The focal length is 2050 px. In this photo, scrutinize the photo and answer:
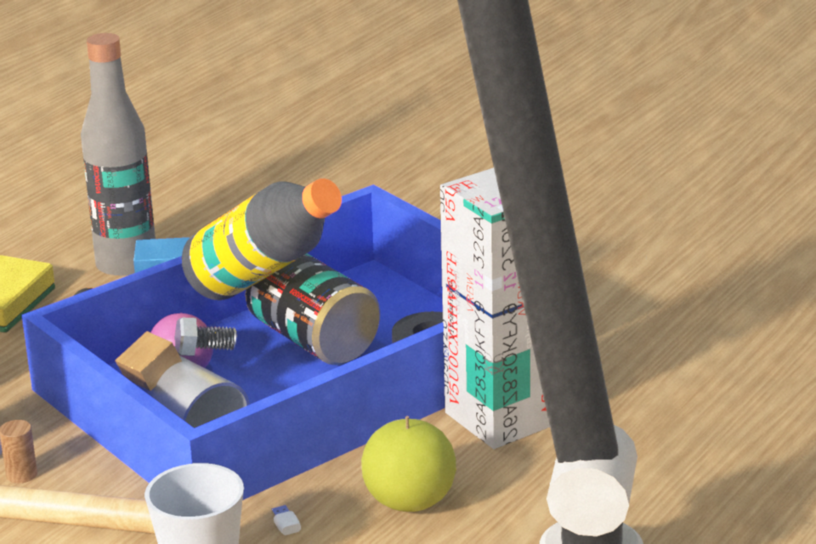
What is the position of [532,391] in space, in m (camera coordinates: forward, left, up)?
(1.676, -0.102, -0.098)

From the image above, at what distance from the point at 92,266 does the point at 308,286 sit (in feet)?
0.98

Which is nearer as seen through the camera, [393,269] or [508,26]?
[508,26]

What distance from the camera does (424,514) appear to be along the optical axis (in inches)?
62.98

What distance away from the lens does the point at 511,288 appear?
5.306 feet

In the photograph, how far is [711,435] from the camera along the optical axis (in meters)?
1.69

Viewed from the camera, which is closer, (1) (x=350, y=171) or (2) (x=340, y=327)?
(2) (x=340, y=327)

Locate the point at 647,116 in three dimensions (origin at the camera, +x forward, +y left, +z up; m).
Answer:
(2.253, -0.263, 0.171)

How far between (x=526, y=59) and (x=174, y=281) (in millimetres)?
599

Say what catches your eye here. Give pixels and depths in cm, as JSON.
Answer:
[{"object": "bottle", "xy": [258, 237], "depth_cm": 170.5}, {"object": "USB stick", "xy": [286, 520], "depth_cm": 158.3}]

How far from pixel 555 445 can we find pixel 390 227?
20.24 inches

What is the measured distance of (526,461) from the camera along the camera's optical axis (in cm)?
166.2

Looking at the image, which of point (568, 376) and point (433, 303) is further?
point (433, 303)

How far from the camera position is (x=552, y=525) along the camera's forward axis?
4.997ft

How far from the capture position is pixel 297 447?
64.63 inches

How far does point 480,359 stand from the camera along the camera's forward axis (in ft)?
5.42

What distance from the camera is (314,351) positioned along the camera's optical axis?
1.77 meters

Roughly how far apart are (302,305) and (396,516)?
25.2cm
